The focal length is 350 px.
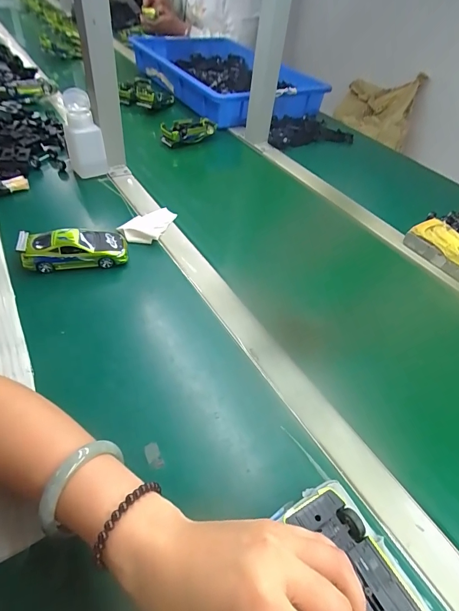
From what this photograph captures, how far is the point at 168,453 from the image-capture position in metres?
0.324

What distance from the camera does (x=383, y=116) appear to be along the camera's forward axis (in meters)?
1.463

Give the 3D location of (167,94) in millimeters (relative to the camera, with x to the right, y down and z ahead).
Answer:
(-158, -540, 898)

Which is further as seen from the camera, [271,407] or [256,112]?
[256,112]

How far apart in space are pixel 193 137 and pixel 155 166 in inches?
4.18

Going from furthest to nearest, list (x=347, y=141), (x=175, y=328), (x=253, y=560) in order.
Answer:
(x=347, y=141) > (x=175, y=328) > (x=253, y=560)

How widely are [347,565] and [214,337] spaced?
0.258 m

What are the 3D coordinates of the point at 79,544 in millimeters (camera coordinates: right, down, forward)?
(-116, 185, 272)

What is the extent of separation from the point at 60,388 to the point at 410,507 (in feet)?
1.165

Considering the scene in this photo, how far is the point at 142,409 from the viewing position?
354 mm

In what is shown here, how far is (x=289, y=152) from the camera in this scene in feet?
2.609

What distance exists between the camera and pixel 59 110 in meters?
0.801

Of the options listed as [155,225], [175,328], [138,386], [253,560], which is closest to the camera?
[253,560]

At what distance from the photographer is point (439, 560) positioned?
28.7 cm

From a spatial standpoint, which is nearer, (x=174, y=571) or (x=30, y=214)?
(x=174, y=571)

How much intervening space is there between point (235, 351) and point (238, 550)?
0.233 metres

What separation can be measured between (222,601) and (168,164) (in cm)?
76.9

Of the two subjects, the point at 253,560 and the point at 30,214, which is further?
the point at 30,214

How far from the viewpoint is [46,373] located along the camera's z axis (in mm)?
375

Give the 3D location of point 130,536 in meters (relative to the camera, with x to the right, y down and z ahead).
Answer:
(-0.057, 0.133, 0.202)

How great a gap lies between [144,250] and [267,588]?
0.441 m

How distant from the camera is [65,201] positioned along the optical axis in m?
0.624

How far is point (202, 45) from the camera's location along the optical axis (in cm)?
118.9
